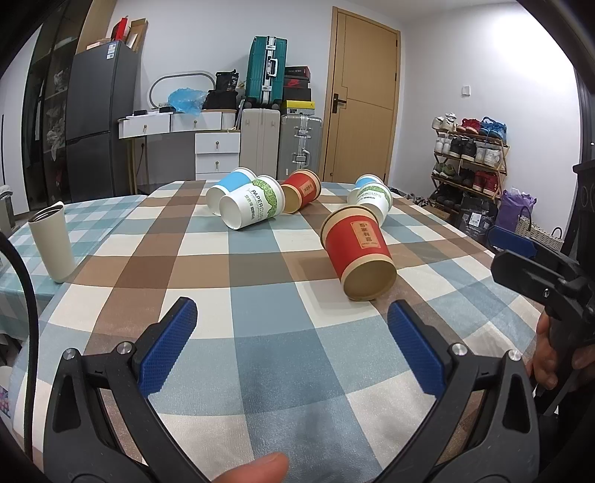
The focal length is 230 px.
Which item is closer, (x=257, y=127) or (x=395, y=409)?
(x=395, y=409)

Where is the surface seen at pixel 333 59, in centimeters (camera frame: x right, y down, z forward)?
(46.8, -197.3, 198.1)

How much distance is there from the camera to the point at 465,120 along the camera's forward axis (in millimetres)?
1400

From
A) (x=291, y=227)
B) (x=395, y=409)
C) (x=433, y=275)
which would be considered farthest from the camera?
(x=291, y=227)

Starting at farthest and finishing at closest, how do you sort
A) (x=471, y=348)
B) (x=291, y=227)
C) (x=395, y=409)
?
(x=291, y=227) → (x=471, y=348) → (x=395, y=409)

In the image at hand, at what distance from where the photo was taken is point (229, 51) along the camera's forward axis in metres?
1.715

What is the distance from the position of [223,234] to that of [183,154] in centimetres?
216.5

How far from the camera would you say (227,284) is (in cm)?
23.9

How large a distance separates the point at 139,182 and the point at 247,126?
4.591ft

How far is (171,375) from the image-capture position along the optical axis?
129 mm

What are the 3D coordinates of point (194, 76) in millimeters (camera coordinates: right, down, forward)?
(-984, -1606, 1751)

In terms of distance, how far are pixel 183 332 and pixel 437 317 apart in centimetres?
24.4

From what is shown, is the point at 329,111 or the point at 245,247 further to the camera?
the point at 329,111

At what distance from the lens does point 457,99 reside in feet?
4.876

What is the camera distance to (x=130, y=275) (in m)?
0.223

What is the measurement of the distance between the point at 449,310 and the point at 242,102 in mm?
2077

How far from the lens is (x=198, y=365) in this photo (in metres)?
0.143

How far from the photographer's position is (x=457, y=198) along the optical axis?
1.601m

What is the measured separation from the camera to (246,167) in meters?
1.939

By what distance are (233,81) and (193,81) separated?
55.2 cm

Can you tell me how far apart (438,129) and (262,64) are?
5.605 feet

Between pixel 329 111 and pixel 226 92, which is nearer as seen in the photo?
pixel 226 92

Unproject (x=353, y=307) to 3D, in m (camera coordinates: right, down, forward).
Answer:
(0.063, 0.073, 0.221)
